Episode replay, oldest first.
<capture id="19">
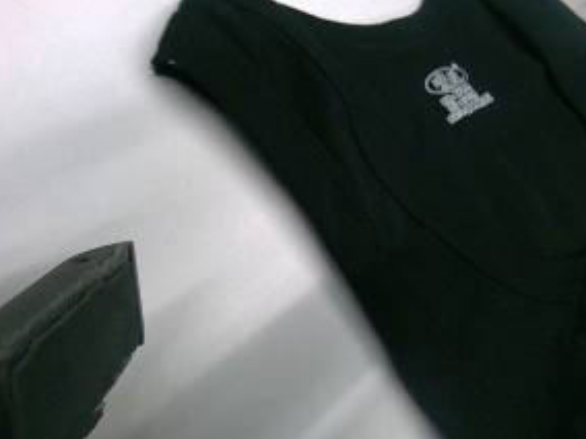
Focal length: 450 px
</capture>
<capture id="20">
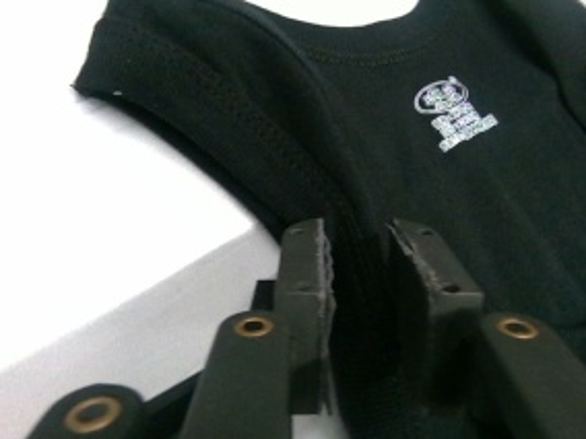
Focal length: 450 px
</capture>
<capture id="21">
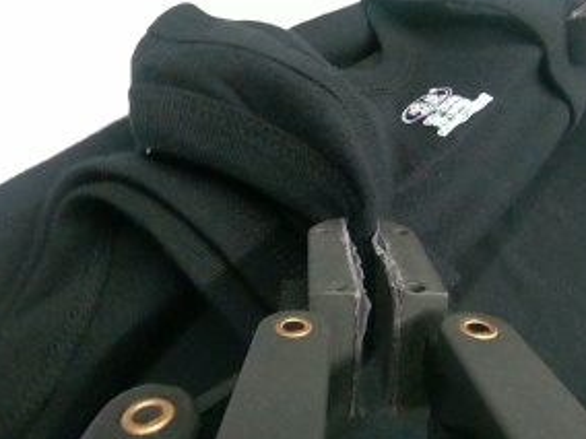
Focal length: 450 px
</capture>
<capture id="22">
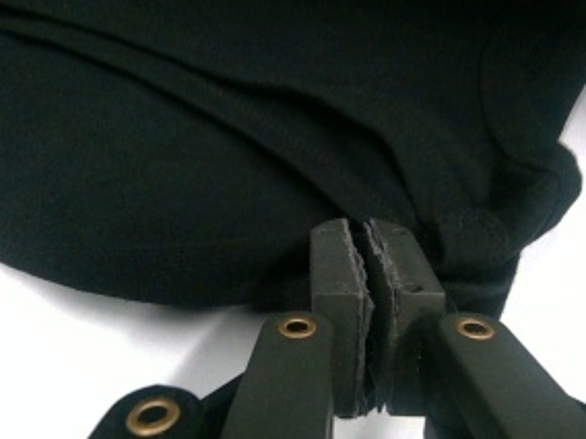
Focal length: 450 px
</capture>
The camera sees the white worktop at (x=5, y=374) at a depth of 11.1 centimeters.
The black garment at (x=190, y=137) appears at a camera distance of 14.8 centimeters.
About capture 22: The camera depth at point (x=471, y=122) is 15.7 centimeters.
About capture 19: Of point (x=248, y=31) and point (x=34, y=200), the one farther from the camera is point (x=248, y=31).
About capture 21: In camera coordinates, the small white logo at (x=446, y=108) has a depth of 16.5 centimeters.
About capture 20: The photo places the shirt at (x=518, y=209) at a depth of 13.0 centimeters.
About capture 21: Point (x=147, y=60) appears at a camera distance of 11.6 centimeters.
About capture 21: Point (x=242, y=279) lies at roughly 10.7 centimeters from the camera.
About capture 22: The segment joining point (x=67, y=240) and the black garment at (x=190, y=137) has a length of 4.9 centimeters.
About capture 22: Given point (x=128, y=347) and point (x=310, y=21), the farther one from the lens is point (x=310, y=21).
